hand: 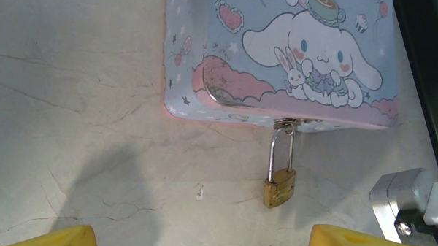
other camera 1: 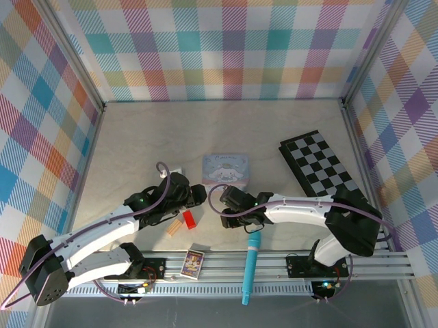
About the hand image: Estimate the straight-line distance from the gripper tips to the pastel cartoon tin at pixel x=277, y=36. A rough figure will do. roughly 131 millimetres
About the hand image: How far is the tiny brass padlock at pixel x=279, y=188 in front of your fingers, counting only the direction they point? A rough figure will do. roughly 120 millimetres
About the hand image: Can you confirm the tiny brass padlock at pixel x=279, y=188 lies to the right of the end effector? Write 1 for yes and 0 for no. 1
